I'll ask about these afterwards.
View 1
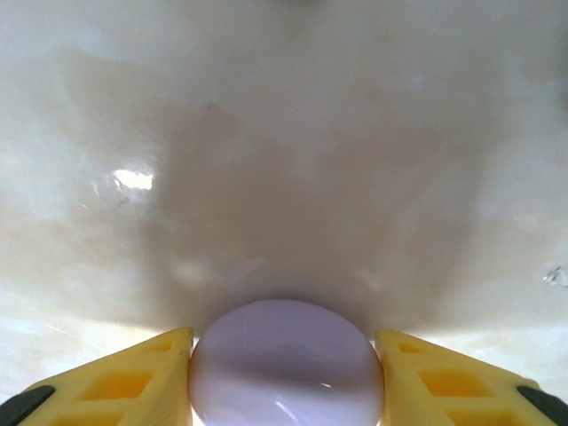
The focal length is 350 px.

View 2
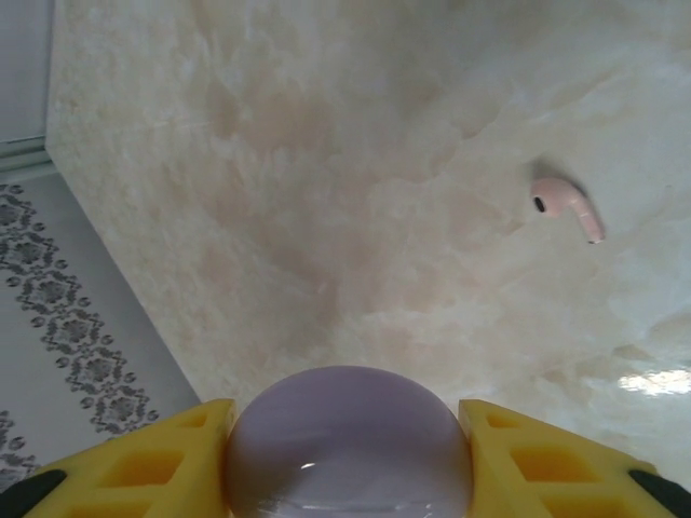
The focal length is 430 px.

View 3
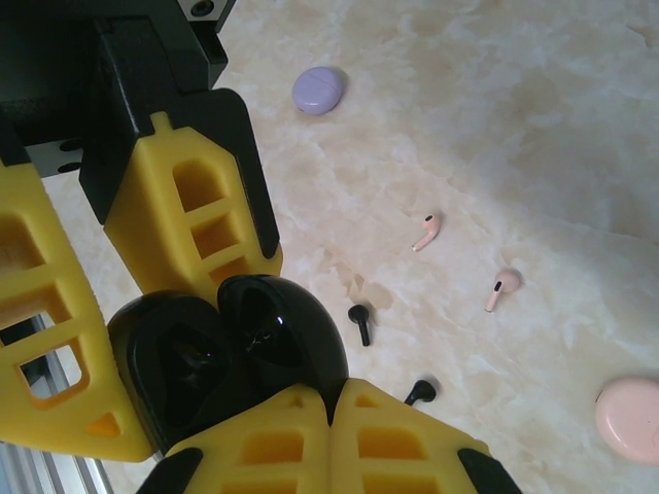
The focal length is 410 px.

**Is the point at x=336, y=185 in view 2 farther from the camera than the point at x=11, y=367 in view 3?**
yep

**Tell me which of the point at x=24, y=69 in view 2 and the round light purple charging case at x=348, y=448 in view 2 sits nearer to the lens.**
the round light purple charging case at x=348, y=448 in view 2

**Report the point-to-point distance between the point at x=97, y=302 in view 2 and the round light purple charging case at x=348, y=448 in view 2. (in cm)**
61.3 centimeters

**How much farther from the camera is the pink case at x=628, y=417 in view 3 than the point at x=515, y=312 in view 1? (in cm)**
14.9 centimeters

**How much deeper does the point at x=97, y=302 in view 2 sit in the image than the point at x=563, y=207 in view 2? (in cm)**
42.0 centimeters

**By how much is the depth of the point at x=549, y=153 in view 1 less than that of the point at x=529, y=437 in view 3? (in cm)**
20.0 centimeters

